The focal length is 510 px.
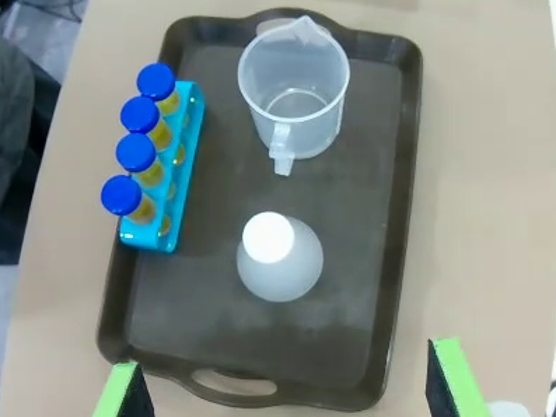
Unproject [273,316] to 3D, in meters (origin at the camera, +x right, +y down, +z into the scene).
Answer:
(-0.003, 0.107, 0.495)

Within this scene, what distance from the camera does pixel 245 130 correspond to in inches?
21.29

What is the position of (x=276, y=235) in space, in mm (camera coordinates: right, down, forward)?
(-1, 20, 369)

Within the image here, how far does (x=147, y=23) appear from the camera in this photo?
58.8cm

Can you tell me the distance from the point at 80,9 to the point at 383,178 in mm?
1537

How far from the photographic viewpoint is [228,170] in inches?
20.92

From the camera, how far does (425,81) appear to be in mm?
544

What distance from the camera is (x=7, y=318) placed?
1.44 m

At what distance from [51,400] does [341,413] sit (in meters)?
0.31

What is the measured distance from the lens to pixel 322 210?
1.690ft

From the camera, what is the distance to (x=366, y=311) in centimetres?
49.0

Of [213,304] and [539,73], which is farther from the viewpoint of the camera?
[539,73]

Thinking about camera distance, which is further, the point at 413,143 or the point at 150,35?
the point at 150,35

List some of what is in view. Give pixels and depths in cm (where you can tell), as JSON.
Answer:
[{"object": "blue rack", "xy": [177, 174], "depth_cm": 50.1}, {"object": "flask", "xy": [278, 259], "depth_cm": 36.6}, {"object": "beaker", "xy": [292, 87]}]

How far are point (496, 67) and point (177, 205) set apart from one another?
394 mm

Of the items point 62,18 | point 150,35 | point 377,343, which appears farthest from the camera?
point 62,18

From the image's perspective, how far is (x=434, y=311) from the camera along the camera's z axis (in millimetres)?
489

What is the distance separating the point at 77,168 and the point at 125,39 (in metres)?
0.17
